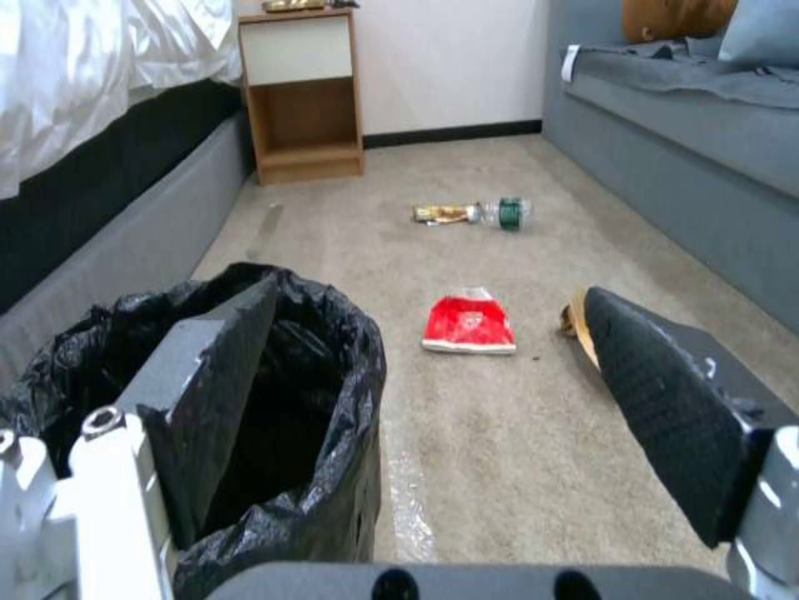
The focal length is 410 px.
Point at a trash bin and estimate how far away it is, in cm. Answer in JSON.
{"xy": [315, 505], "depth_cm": 20.7}
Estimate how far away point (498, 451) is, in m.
0.592
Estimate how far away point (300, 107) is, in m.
1.661
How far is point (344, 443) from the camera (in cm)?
22.9
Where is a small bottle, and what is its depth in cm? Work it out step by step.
Pixel: (508, 213)
Edge pixels: (479, 214), (531, 214)
Span in pixels = 531 - 479 = 52 px
Real span ≈ 14.3 cm
Distance from the camera = focal length * real span / span in pixels = 410 * 14.3 / 52 = 112.8 cm
